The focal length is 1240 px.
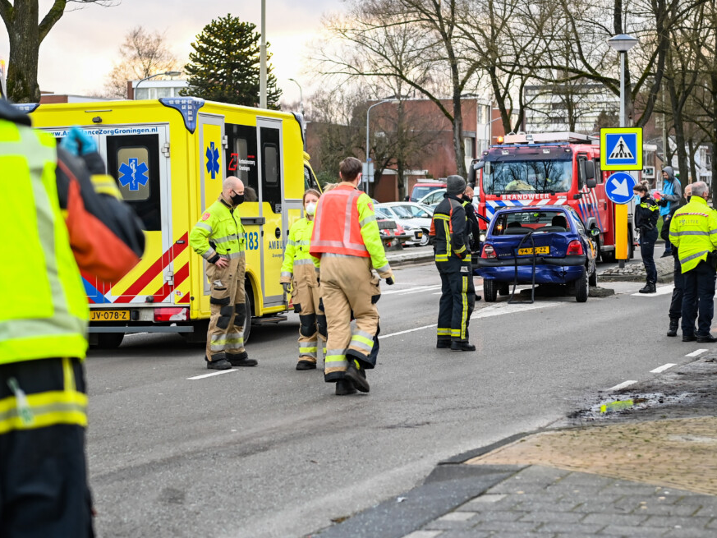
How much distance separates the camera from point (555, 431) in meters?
8.47

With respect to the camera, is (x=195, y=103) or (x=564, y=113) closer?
(x=195, y=103)

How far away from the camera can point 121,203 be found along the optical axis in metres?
3.23

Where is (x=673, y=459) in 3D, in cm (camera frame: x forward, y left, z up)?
(729, -184, -112)

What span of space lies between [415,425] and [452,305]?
5256 mm

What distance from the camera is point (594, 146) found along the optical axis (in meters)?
32.7

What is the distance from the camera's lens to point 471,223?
54.7ft

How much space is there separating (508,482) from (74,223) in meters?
4.01

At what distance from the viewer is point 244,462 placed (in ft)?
26.0

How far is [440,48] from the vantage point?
1720 inches

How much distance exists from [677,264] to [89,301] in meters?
7.10

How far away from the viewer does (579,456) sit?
7364 millimetres

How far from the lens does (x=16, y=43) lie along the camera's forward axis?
2171cm

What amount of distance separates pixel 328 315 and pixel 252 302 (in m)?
5.09

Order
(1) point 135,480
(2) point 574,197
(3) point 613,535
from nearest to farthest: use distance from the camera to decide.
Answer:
1. (3) point 613,535
2. (1) point 135,480
3. (2) point 574,197

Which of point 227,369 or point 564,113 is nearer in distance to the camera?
point 227,369

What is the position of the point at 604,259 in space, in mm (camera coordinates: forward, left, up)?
(33721, -6647, 244)

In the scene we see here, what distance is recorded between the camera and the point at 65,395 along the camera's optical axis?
298cm

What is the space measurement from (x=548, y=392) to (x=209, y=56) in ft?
222

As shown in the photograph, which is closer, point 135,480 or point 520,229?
point 135,480

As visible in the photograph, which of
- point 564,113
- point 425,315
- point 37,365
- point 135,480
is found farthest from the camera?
point 564,113

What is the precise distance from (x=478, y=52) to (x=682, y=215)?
2666 cm

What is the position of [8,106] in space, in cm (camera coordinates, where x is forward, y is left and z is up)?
(311, 87, 41)
